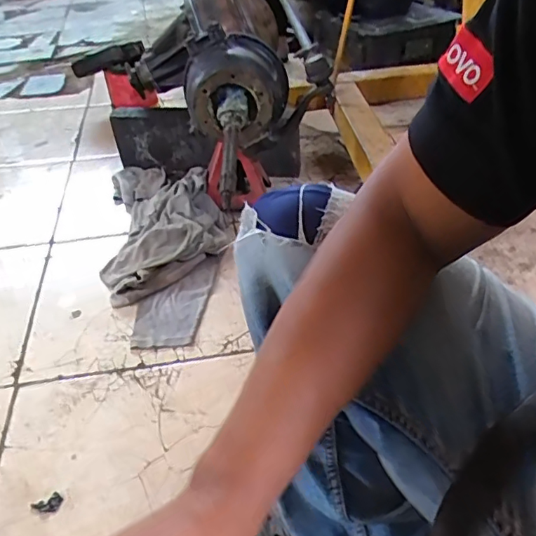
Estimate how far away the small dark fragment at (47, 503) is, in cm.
69.5
